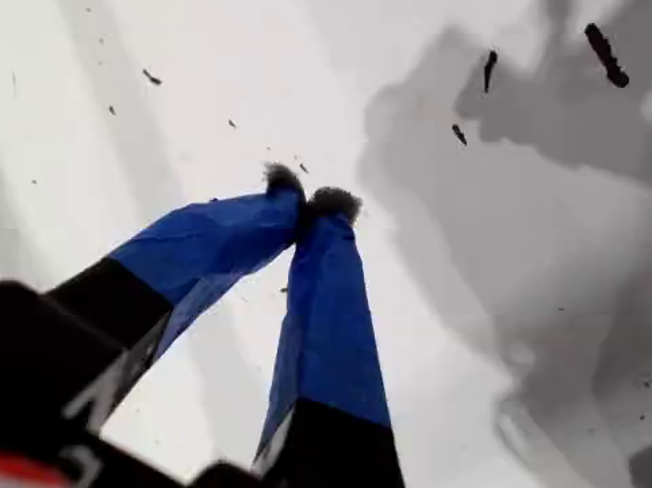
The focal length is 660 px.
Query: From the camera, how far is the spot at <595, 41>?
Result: ~6.3 in
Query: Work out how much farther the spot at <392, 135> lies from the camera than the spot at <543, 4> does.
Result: ~1.3 in
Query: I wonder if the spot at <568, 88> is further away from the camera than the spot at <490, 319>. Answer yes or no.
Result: No
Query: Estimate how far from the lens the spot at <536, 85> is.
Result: ~6.7 in
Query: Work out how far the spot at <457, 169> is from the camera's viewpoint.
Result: ~7.4 in
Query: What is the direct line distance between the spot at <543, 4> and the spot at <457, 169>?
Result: ~1.8 in
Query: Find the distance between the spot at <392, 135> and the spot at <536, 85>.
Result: ~1.7 in
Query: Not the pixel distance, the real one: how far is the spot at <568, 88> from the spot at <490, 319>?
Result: ~2.6 in
